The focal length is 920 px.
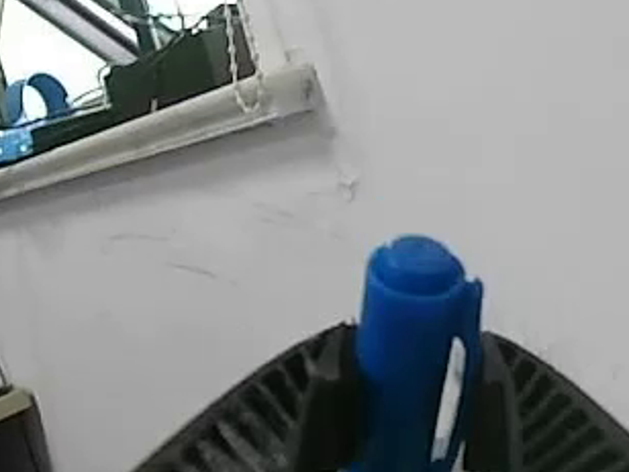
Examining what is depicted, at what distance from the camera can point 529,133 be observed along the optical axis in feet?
1.574

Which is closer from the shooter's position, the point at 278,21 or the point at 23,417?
the point at 278,21

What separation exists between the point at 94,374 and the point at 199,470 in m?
0.982

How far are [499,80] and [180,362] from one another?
0.500 meters

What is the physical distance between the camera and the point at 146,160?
812 millimetres

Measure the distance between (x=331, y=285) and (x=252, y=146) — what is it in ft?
0.387

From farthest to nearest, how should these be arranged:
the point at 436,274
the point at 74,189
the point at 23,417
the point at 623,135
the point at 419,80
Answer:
the point at 23,417, the point at 74,189, the point at 419,80, the point at 623,135, the point at 436,274

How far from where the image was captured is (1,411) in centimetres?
125.8

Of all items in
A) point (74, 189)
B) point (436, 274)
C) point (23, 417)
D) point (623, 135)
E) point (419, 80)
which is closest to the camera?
point (436, 274)

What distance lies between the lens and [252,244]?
0.731 metres

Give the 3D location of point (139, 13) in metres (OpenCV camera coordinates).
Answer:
(-0.181, -0.234, 0.994)

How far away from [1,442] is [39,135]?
0.484 m

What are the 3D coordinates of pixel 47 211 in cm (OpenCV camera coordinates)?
(-26.9, -2.7, 100.6)

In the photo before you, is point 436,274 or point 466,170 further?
point 466,170

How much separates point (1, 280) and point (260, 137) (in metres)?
0.610

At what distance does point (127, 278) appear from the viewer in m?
0.919

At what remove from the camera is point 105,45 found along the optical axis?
3.833 ft

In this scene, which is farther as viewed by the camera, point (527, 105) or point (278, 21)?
point (278, 21)

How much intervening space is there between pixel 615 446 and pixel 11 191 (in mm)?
1009

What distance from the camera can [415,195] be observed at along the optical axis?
566 millimetres

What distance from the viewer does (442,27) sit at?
505mm

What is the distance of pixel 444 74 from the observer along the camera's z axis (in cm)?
51.6

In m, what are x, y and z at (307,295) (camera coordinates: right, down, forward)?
(-0.005, 0.043, 0.693)
